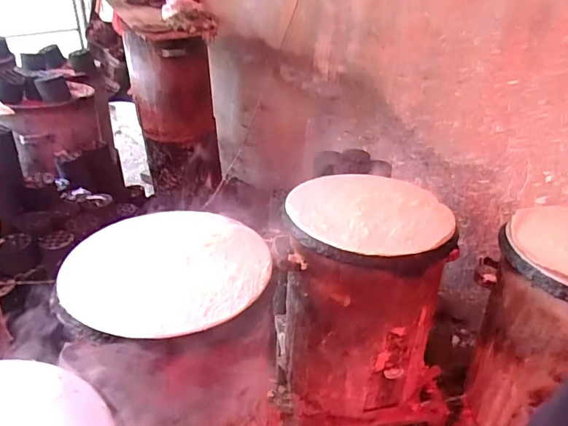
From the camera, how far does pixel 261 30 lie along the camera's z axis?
2.26 m

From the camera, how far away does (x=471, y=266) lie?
1930mm

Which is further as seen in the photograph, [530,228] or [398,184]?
[398,184]

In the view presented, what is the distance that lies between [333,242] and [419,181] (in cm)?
110.5

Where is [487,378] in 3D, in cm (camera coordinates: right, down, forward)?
(51.6, 42.0, 117.5)

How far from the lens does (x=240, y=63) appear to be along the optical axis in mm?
2445

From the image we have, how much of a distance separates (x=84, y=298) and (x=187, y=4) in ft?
4.74

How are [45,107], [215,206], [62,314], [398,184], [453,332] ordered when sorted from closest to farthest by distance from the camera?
[62,314], [398,184], [45,107], [453,332], [215,206]

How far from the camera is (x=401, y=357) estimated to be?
3.578 ft

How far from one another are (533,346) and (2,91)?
5.916 ft

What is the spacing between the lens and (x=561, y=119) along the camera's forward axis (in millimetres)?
1542

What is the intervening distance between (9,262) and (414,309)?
118.3 cm

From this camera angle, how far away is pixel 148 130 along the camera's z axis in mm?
2246

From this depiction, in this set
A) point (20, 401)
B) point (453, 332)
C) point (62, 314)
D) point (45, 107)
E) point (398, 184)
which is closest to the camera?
point (20, 401)

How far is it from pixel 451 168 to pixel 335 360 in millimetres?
1049

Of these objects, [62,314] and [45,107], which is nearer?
[62,314]

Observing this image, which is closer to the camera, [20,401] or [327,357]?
[20,401]

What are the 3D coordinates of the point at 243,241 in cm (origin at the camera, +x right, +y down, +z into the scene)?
(-8.3, 5.7, 93.9)

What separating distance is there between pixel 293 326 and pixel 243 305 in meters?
0.41

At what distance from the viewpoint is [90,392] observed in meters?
0.62

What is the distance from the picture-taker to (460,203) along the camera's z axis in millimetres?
1850

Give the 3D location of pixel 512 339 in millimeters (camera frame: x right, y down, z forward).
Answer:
(514, 285, 1044)

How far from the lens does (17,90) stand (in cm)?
165.2
